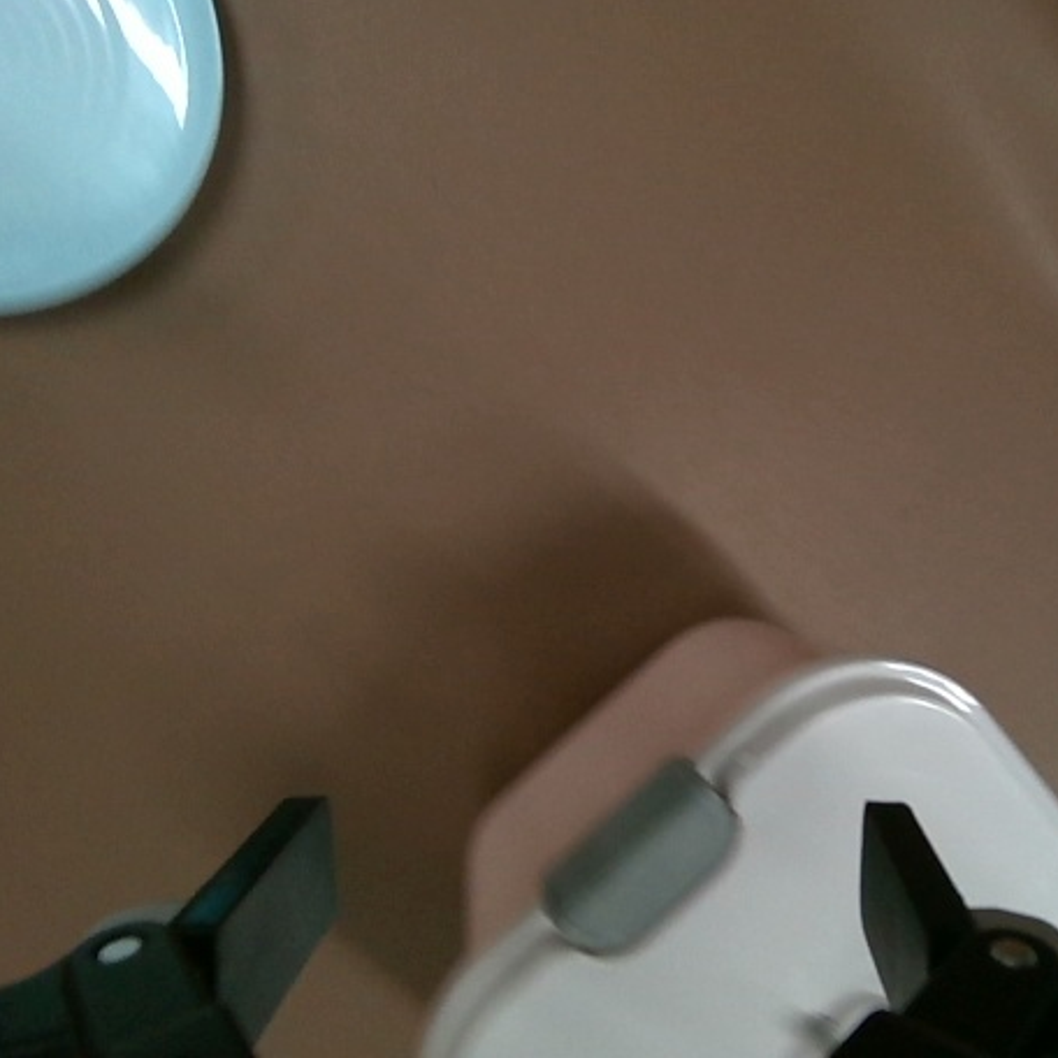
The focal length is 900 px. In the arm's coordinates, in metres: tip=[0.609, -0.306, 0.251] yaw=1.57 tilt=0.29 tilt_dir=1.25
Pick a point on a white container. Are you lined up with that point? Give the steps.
White container: at (878, 736)
Going straight down, the gripper lands at: (472, 553)
Gap right in the image: about 0.119 m
Gap up in the image: about -0.039 m
Image right, in the arm's axes = (cos(yaw), sin(yaw)) = (cos(1.57), sin(1.57)) = (0.001, 1.000)
Image up, in the arm's axes = (-sin(yaw), cos(yaw)) = (-1.000, 0.001)
Move = gap right * image right + gap up * image up = 0.119 * (0.001, 1.000) + (-0.039) * (-1.000, 0.001) = (0.039, 0.119) m
New position = tip + move = (0.609, -0.306) + (0.039, 0.119) = (0.648, -0.187) m
Length of the move = sqrt(0.039^2 + 0.119^2) = 0.125 m
Lined up (within 0.02 m)? 0.125 >= 0.02, so no
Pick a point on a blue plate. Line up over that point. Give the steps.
Blue plate: at (42, 119)
Going straight down, the gripper lands at: (472, 553)
Gap right in the image: about -0.147 m
Gap up in the image: about 0.178 m
Image right, in the arm's axes = (cos(yaw), sin(yaw)) = (cos(1.57), sin(1.57)) = (0.001, 1.000)
Image up, in the arm's axes = (-sin(yaw), cos(yaw)) = (-1.000, 0.001)
Move = gap right * image right + gap up * image up = -0.147 * (0.001, 1.000) + 0.178 * (-1.000, 0.001) = (-0.178, -0.147) m
New position = tip + move = (0.609, -0.306) + (-0.178, -0.147) = (0.431, -0.453) m
Length of the move = sqrt((-0.178)^2 + (-0.147)^2) = 0.231 m
Lined up before moving (within 0.02 m)? 0.231 >= 0.02, so no
